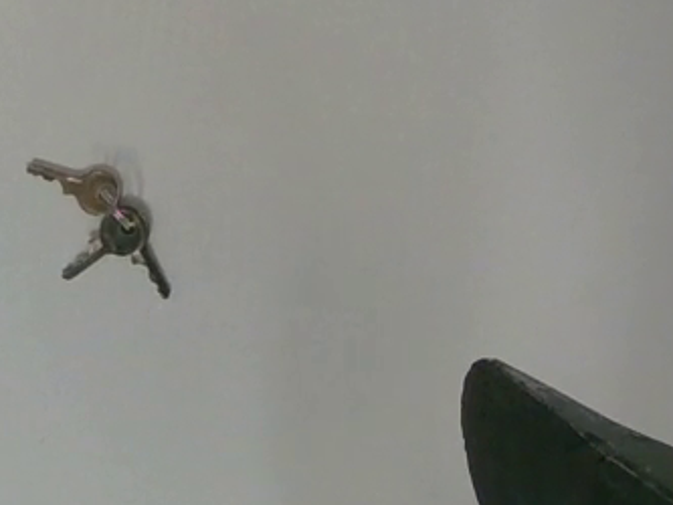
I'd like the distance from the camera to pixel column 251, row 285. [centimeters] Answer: 27.2cm
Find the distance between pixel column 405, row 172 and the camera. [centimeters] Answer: 26.7cm
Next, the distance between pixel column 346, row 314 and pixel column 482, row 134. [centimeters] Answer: 6.7cm
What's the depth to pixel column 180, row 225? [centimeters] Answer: 27.1cm
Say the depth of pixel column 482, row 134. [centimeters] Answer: 26.5cm
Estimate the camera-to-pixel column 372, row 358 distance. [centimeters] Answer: 27.3cm
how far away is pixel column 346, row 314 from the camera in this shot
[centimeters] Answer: 27.1cm
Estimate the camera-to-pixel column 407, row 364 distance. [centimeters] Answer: 27.2cm
